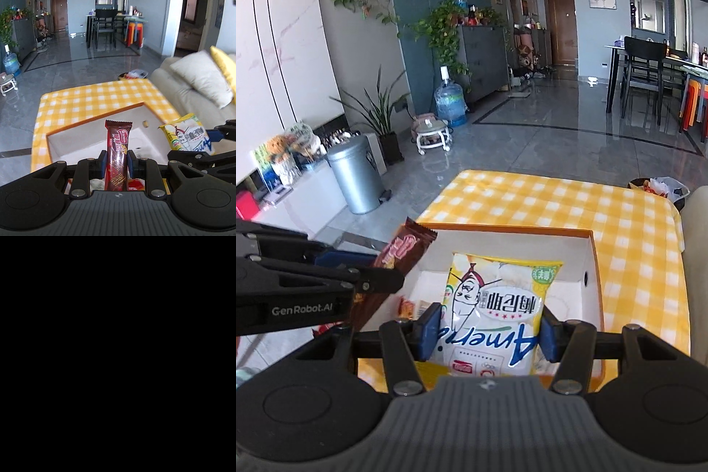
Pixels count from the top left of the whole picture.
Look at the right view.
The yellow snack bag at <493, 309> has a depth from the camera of 12.2 cm.
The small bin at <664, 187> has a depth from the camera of 82.9 cm.
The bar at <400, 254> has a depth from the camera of 21.0 cm.
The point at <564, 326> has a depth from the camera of 9.8 cm.
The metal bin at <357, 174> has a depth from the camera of 133.8 cm.
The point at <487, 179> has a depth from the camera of 72.9 cm.
